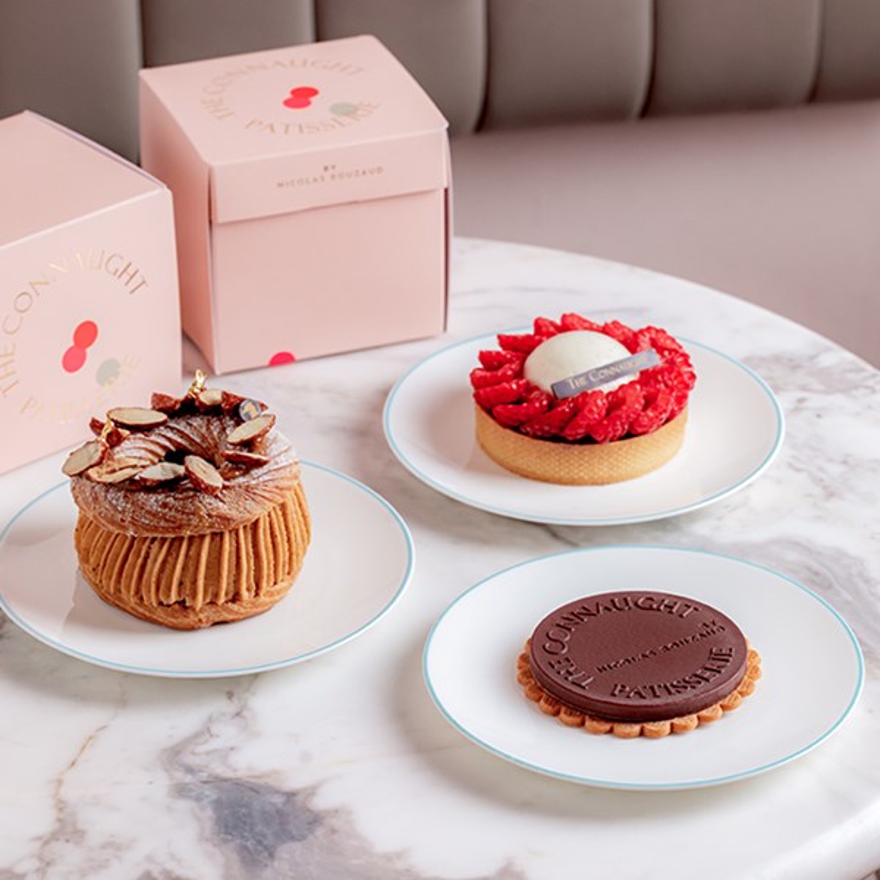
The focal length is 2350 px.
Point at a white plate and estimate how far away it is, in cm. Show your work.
Position in the image: (666, 763)
Edge pixels: (424, 662), (860, 675)
Size in the image = √((860 − 424)² + (675 − 662)²) = 436 px
True size ≈ 15.5 cm
Depth = focal length × true size ÷ size in the image = 2350 × 15.5 ÷ 436 = 83.5 cm
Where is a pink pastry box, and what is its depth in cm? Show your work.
Position in the image: (302, 198)
Edge pixels: (244, 55), (358, 348)
Size in the image = √((358 − 244)² + (348 − 55)²) = 314 px
True size ≈ 14.0 cm
Depth = focal length × true size ÷ size in the image = 2350 × 14.0 ÷ 314 = 104.8 cm
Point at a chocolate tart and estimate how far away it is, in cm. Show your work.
Position in the image: (638, 662)
Edge pixels: (521, 662), (759, 665)
Size in the image = √((759 − 521)² + (665 − 662)²) = 238 px
True size ≈ 8.3 cm
Depth = focal length × true size ÷ size in the image = 2350 × 8.3 ÷ 238 = 82.0 cm
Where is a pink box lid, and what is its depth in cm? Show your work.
Position in the image: (305, 126)
Edge pixels: (144, 85), (443, 135)
Size in the image = √((443 − 144)² + (135 − 85)²) = 303 px
True size ≈ 13.4 cm
Depth = focal length × true size ÷ size in the image = 2350 × 13.4 ÷ 303 = 103.9 cm
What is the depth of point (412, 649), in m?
0.87
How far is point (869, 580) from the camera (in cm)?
89.8
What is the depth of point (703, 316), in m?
1.12
